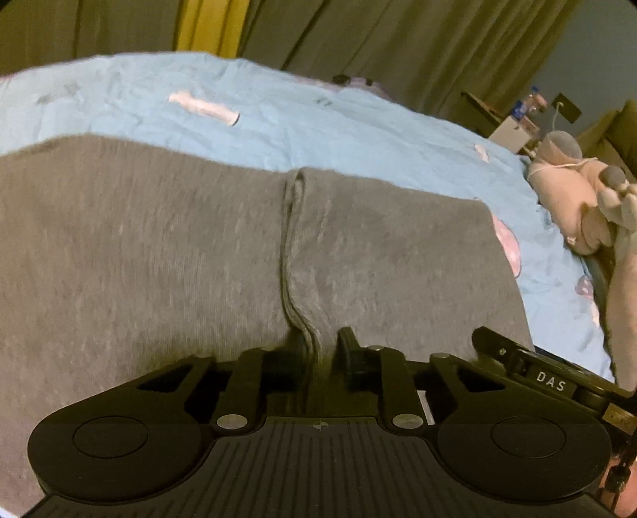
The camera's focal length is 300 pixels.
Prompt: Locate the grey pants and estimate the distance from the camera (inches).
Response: (x=159, y=247), 6.0 inches

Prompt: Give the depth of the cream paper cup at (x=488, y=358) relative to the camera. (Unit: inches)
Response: not in frame

